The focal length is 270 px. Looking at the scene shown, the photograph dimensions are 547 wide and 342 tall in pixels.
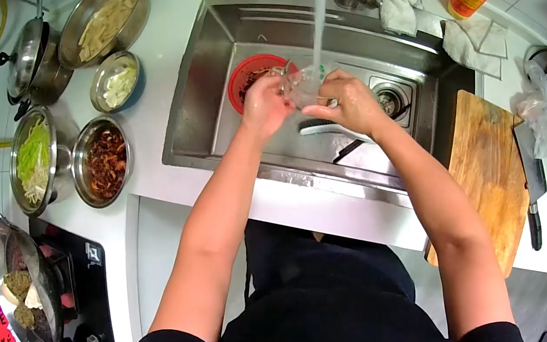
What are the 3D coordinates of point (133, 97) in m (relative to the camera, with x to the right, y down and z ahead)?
(-0.318, -0.179, 0.539)

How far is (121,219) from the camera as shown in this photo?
1.772ft

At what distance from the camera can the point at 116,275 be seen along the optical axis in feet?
1.806

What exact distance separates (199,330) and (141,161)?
0.424 m

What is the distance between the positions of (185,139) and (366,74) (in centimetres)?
48.9

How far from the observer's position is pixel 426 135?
0.619 meters

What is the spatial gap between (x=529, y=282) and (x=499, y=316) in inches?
62.59

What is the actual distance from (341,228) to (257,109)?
0.263 metres

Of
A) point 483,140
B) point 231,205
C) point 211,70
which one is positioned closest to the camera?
point 231,205

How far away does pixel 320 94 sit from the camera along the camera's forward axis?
0.397m

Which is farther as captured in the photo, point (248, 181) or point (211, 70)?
point (211, 70)

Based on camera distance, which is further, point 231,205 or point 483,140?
point 483,140

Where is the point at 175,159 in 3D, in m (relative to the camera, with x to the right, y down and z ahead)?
(-0.201, -0.028, 0.525)

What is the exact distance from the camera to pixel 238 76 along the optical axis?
0.667 m

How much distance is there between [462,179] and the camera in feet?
1.366

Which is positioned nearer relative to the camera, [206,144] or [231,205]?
[231,205]

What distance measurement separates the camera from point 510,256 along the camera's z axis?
15.33 inches

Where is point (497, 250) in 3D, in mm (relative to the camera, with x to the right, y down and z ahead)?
(473, 145, 396)

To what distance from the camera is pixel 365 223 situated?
0.482 meters

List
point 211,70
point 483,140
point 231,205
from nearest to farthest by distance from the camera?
point 231,205 → point 483,140 → point 211,70

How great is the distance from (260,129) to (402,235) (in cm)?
33.8

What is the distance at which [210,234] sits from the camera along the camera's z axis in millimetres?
330

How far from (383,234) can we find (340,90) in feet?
0.939
